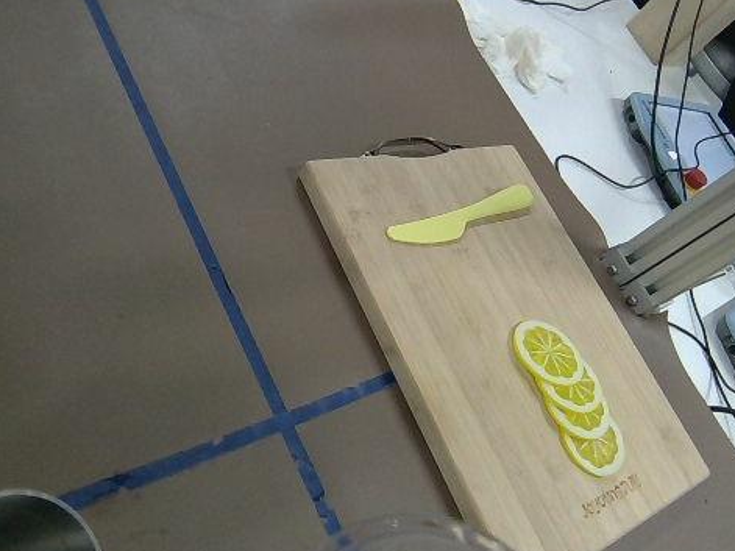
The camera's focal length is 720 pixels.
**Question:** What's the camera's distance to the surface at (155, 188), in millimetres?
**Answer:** The camera is 473 mm from the surface at (155, 188).

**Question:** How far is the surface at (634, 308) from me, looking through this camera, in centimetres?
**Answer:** Close to 65.2 cm.

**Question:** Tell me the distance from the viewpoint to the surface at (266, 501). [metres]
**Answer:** Depth: 0.403 m.

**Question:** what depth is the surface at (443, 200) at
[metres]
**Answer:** It's 0.585 m away.

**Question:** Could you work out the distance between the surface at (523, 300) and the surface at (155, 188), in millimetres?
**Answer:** 292 mm or so.

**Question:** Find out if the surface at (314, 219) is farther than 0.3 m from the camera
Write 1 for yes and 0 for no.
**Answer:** 1

